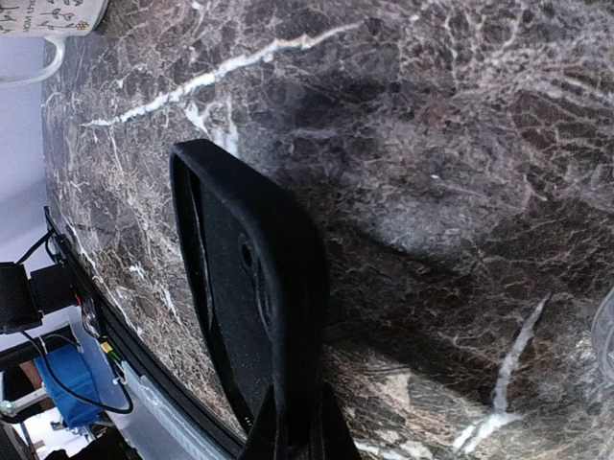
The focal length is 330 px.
direct distance pixel x=121, y=432–the black phone case seen at x=245, y=288: 0.804 metres.
direct distance pixel x=184, y=107–pixel x=163, y=412: 0.302 metres.
direct distance pixel x=155, y=75–pixel x=449, y=327: 0.183 metres.
direct distance pixel x=284, y=106–pixel x=438, y=393: 0.115 metres.
depth to pixel x=184, y=107: 0.146 metres.
